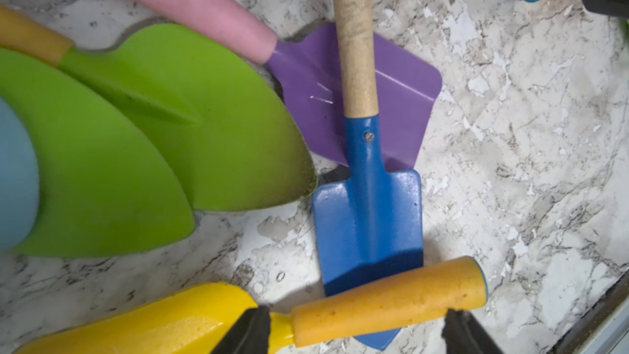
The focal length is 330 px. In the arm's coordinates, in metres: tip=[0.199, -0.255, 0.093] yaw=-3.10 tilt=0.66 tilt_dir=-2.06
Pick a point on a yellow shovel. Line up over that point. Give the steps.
Yellow shovel: at (390, 300)
Where the gripper would land: (297, 255)
Error right in the image ≈ 0.041 m
Error up in the image ≈ -0.018 m
Image right, in the arm's axes = (cos(yaw), sin(yaw)) = (cos(-3.10), sin(-3.10)) = (-0.999, -0.042)
Image up, in the arm's axes = (-sin(yaw), cos(yaw)) = (0.042, -0.999)
Move = error right × image right + error up × image up = 0.041 × (-0.999, -0.042) + (-0.018) × (0.042, -0.999) = (-0.042, 0.016) m
Goal = tip + move = (0.199, -0.255) + (-0.042, 0.016) = (0.157, -0.239) m
Distance to move = √((-0.042)² + 0.016²) = 0.045 m
Lined up before moving (within 0.02 m)? 0.045 ≥ 0.02, so no
